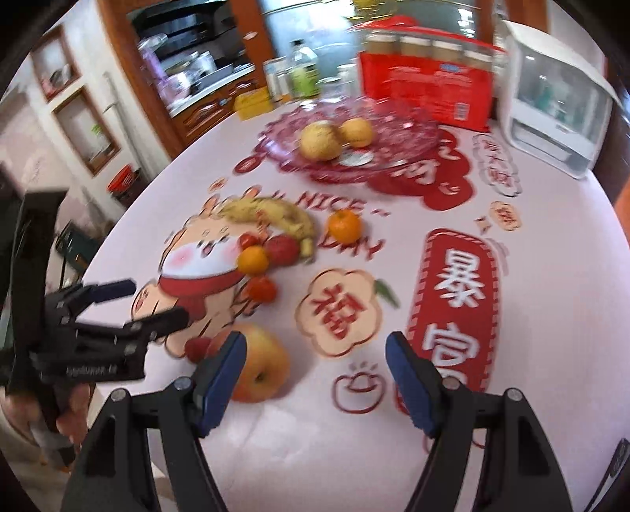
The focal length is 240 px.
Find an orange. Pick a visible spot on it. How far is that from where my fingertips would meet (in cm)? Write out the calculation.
Where the fingertips would meet: at (317, 337), depth ≈ 12.9 cm
Orange: at (344, 225), depth ≈ 23.9 cm
Forward = object depth - fingertip depth = 23.9 - 12.9 = 11.0 cm
Right of the fingertips ≈ 2.8 cm
Down from the fingertips ≈ -8.3 cm
Straight-line distance = √(forward² + right² + down²) = √(11.0² + 2.8² + (-8.3)²) = 14.1 cm
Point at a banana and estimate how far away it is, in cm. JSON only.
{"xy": [283, 214], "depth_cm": 26.3}
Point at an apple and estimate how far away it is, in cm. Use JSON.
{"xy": [265, 370], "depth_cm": 16.1}
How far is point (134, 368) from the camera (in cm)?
9.1
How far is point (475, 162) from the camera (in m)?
0.311
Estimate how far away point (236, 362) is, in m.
0.099
